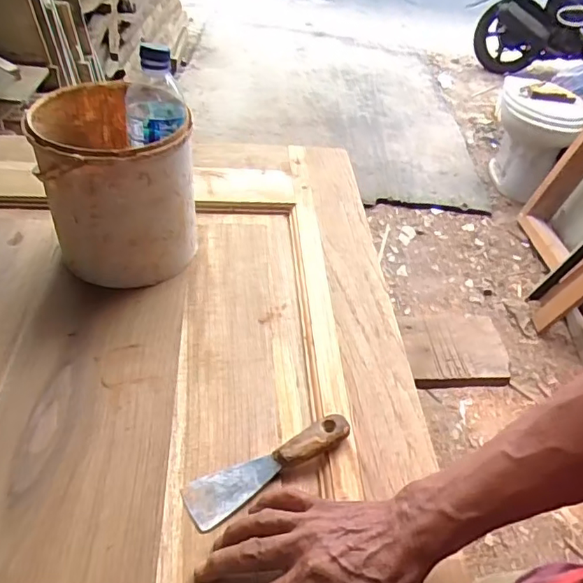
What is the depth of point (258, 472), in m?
0.497
